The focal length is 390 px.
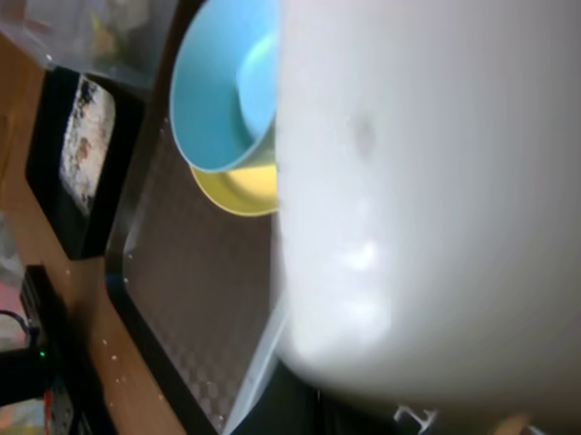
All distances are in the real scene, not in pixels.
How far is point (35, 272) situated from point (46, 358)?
18.6cm

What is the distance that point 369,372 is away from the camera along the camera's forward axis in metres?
0.076

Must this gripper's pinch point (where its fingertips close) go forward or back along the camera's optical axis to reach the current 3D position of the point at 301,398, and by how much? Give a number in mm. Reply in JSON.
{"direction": "back", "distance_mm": 32}

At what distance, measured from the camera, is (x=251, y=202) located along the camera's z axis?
0.279 meters

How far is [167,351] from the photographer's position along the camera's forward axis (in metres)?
0.361

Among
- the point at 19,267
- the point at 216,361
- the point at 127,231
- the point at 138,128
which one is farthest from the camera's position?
the point at 19,267

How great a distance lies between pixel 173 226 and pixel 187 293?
0.064 meters

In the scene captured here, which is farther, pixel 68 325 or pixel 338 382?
pixel 68 325

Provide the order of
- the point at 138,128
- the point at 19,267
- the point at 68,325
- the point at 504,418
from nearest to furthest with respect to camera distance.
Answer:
1. the point at 504,418
2. the point at 138,128
3. the point at 68,325
4. the point at 19,267

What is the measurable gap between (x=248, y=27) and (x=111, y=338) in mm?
363

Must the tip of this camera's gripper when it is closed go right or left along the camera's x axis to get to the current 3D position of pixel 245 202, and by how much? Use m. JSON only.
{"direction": "left", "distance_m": 0.036}

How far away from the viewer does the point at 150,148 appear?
1.312ft

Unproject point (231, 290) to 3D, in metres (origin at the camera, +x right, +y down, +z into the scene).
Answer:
(-0.044, 0.056, 0.303)

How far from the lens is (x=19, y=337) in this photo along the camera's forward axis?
56.0 cm

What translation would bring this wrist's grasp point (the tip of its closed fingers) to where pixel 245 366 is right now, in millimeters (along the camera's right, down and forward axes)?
(-37, 74, 192)

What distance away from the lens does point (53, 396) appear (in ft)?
1.600

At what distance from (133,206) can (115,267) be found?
0.073 m

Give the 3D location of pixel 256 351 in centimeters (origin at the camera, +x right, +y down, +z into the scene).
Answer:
(-2.4, 9.5, 28.0)

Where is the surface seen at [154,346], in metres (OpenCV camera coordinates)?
(-0.127, 0.120, 0.373)

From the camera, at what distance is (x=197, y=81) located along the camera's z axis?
0.290 meters

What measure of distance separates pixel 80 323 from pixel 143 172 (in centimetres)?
24.5

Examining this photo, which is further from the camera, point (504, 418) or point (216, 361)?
point (216, 361)

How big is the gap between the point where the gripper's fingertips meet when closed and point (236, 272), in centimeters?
21.1

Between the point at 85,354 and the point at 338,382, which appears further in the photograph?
the point at 85,354

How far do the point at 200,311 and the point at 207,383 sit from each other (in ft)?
0.188

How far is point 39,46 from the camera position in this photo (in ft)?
1.253

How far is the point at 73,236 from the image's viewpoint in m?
0.488
